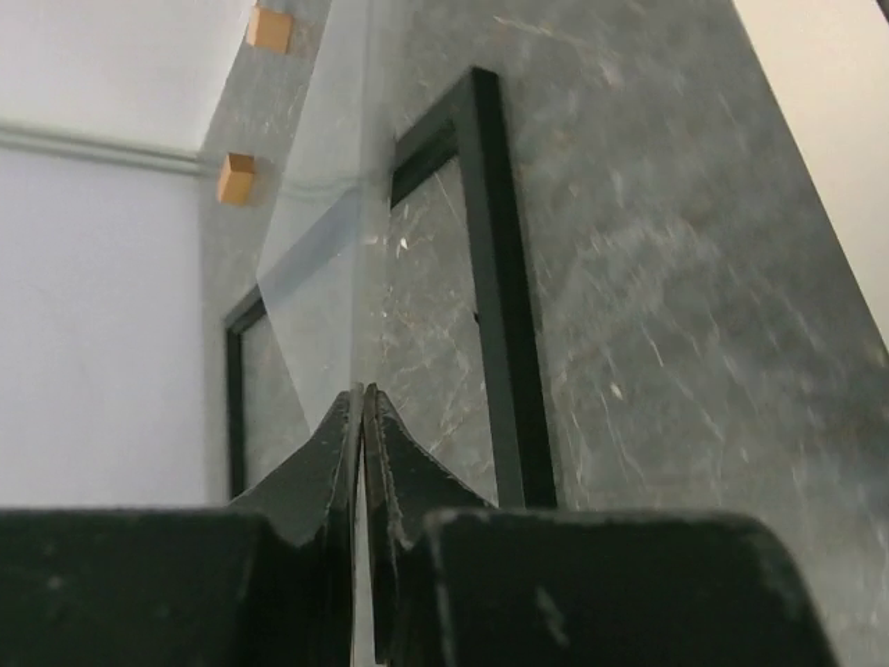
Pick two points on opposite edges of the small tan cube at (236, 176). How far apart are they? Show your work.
Actual span: about 5.0 cm
Opposite edges: (231, 203), (241, 154)
Span in pixels = sqrt((241 - 231)^2 + (203 - 154)^2) = 50 px
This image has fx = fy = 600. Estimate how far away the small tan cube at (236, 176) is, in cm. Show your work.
Depth = focal length * actual span / span in pixels = 600 * 5.0 / 50 = 60.0 cm
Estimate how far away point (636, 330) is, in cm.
19.2
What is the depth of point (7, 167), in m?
0.811
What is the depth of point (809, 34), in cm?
14.9
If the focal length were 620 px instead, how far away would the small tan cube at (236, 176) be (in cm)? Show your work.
Depth = focal length * actual span / span in pixels = 620 * 5.0 / 50 = 62.0 cm
